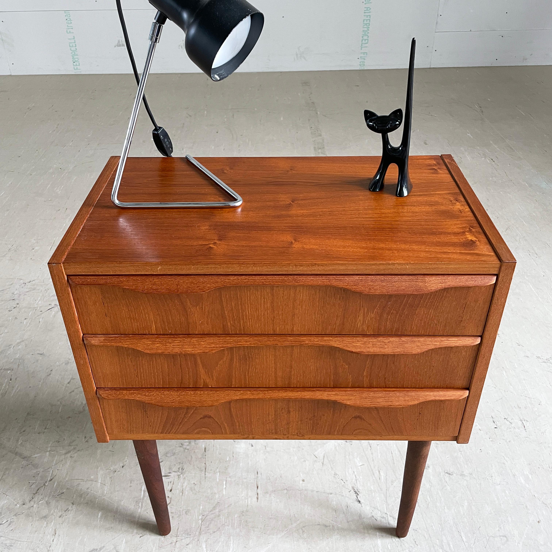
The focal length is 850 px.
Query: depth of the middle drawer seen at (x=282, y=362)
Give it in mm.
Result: 1144 millimeters.
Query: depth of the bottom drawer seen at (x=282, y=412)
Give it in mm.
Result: 1192 millimeters.
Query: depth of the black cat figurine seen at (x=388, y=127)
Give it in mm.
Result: 1187 millimeters.
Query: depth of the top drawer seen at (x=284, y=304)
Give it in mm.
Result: 1095 millimeters.
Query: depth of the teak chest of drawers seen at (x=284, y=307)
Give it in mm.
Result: 1097 millimeters.
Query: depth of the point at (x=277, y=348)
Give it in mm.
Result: 1131 millimeters.
